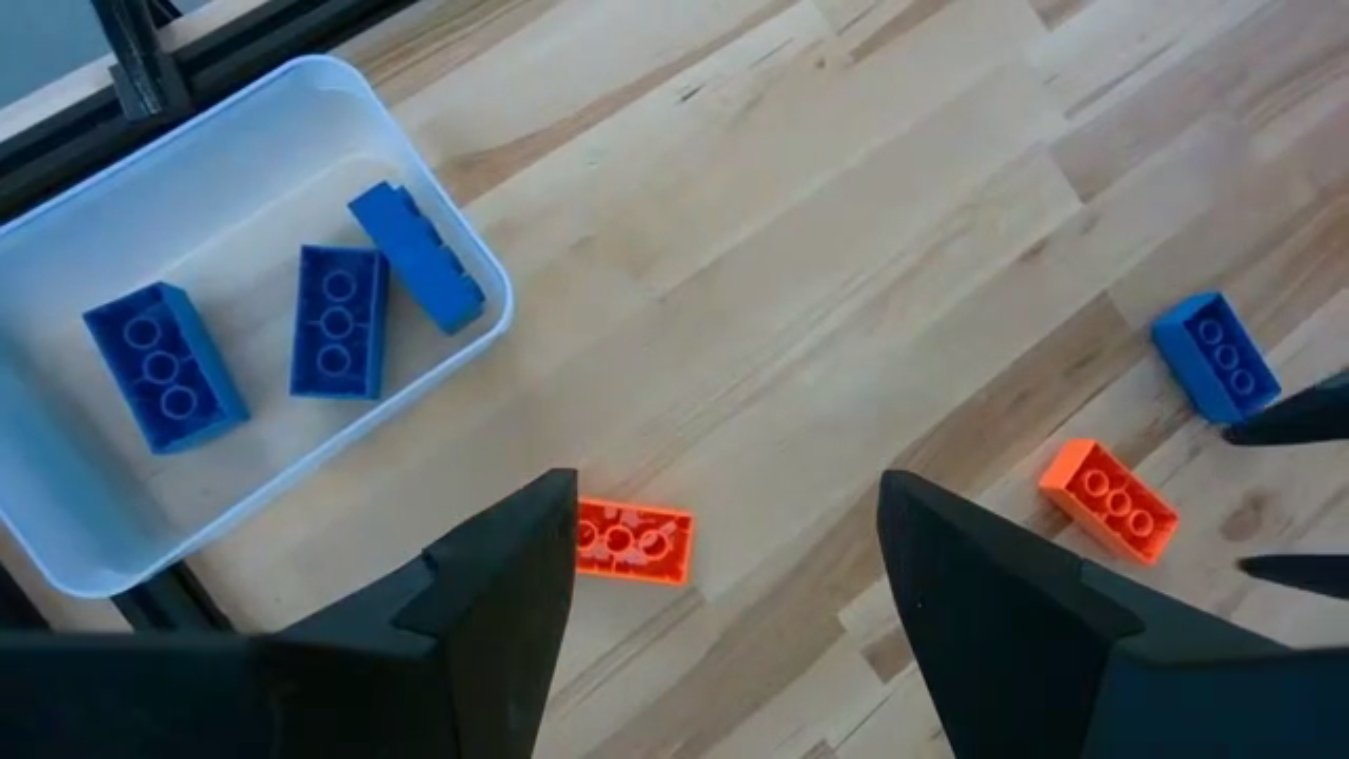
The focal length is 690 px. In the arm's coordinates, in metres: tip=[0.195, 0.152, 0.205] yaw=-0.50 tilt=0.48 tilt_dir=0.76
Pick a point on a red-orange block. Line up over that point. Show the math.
Red-orange block: pixel (635, 538)
Going straight down, the gripper lands at: (631, 472)
Gap right in the image ≈ 0.001 m
Gap up in the image ≈ -0.028 m
Image right, in the arm's axes = (cos(yaw), sin(yaw)) = (cos(-0.50), sin(-0.50)) = (0.878, -0.479)
Image up, in the arm's axes = (-sin(yaw), cos(yaw)) = (0.479, 0.878)
Move = gap right × image right + gap up × image up = 0.001 × (0.878, -0.479) + (-0.028) × (0.479, 0.878) = (-0.013, -0.025) m
New position = tip + move = (0.195, 0.152) + (-0.013, -0.025) = (0.182, 0.127) m
Distance to move = √((-0.013)² + (-0.025)²) = 0.028 m
Lined up before the move (within 0.02 m)? 0.028 ≥ 0.02, so no
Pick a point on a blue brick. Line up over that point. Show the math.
Blue brick: pixel (344, 273)
Going straight down, the gripper lands at: (631, 472)
Gap right in the image ≈ -0.124 m
Gap up in the image ≈ 0.086 m
Image right, in the arm's axes = (cos(yaw), sin(yaw)) = (cos(-0.50), sin(-0.50)) = (0.878, -0.479)
Image up, in the arm's axes = (-sin(yaw), cos(yaw)) = (0.479, 0.878)
Move = gap right × image right + gap up × image up = -0.124 × (0.878, -0.479) + 0.086 × (0.479, 0.878) = (-0.068, 0.135) m
New position = tip + move = (0.195, 0.152) + (-0.068, 0.135) = (0.127, 0.287) m
Distance to move = √((-0.068)² + 0.135²) = 0.151 m
Lined up before the move (within 0.02 m)? 0.151 ≥ 0.02, so no
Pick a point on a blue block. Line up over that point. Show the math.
Blue block: pixel (148, 327)
Going straight down, the gripper lands at: (631, 472)
Gap right in the image ≈ -0.201 m
Gap up in the image ≈ 0.062 m
Image right, in the arm's axes = (cos(yaw), sin(yaw)) = (cos(-0.50), sin(-0.50)) = (0.878, -0.479)
Image up, in the arm's axes = (-sin(yaw), cos(yaw)) = (0.479, 0.878)
Move = gap right × image right + gap up × image up = -0.201 × (0.878, -0.479) + 0.062 × (0.479, 0.878) = (-0.147, 0.151) m
New position = tip + move = (0.195, 0.152) + (-0.147, 0.151) = (0.048, 0.303) m
Distance to move = √((-0.147)² + 0.151²) = 0.211 m
Lined up before the move (within 0.02 m)? 0.211 ≥ 0.02, so no
